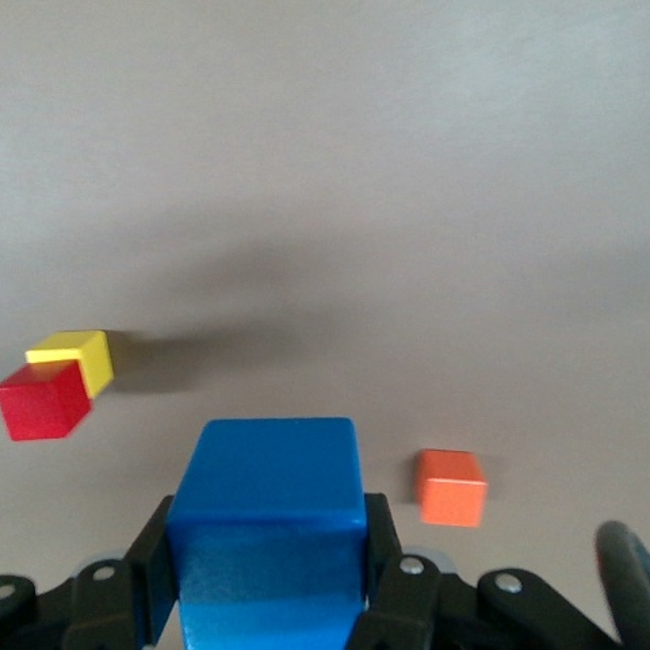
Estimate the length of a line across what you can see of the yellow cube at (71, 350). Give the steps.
Real size ~ 6.4 cm
Endpoints: (49, 337), (112, 373)
Size in the image = sqrt((112 - 49)**2 + (373 - 337)**2) = 73 px
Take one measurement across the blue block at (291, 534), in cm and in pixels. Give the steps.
Real size ~ 5.0 cm
Endpoints: (168, 534), (366, 534)
Size in the image = 366 - 168 = 198 px
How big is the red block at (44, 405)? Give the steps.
Real size ~ 6.4 cm
Endpoints: (32, 364), (55, 438)
Size in the image = sqrt((55 - 32)**2 + (438 - 364)**2) = 77 px
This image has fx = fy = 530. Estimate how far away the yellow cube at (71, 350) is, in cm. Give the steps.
Distance = focal length * real size / size in the image = 530 * 6.4 / 73 = 46.5 cm
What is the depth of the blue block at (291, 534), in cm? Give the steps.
Distance = focal length * real size / size in the image = 530 * 5.0 / 198 = 13.4 cm
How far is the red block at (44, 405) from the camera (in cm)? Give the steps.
Distance = focal length * real size / size in the image = 530 * 6.4 / 77 = 44.1 cm
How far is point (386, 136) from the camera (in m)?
0.420
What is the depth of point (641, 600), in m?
0.091
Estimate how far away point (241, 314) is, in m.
0.476
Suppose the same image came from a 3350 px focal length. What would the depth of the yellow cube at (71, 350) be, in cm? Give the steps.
Distance = focal length * real size / size in the image = 3350 * 6.4 / 73 = 293.7 cm
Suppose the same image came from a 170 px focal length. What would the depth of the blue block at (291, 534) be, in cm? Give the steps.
Distance = focal length * real size / size in the image = 170 * 5.0 / 198 = 4.3 cm
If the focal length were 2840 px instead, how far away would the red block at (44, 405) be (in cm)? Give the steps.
Distance = focal length * real size / size in the image = 2840 * 6.4 / 77 = 236.1 cm
